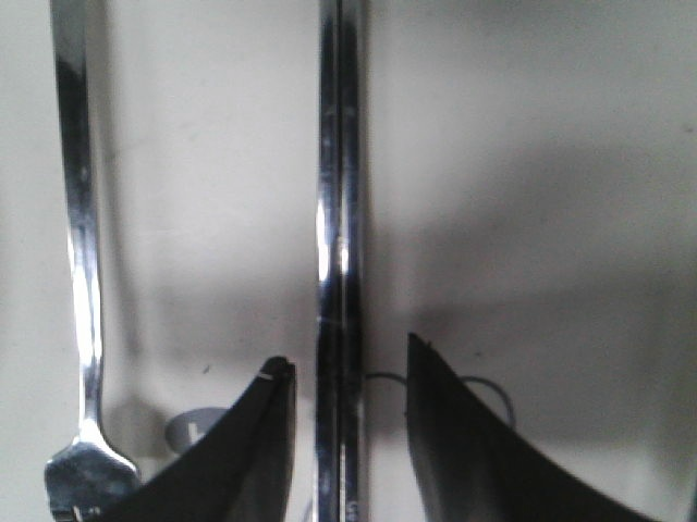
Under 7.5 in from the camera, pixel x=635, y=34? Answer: Yes
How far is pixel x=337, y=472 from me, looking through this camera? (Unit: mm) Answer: I'd say 139 mm.
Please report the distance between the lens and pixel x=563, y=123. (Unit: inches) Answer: The depth is 4.7 in.
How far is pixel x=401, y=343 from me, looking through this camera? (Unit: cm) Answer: About 13.2 cm.
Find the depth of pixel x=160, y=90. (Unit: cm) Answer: The camera is 12.2 cm from pixel x=160, y=90.
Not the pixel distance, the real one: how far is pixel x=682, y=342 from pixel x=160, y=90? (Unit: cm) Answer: Around 13.2 cm.
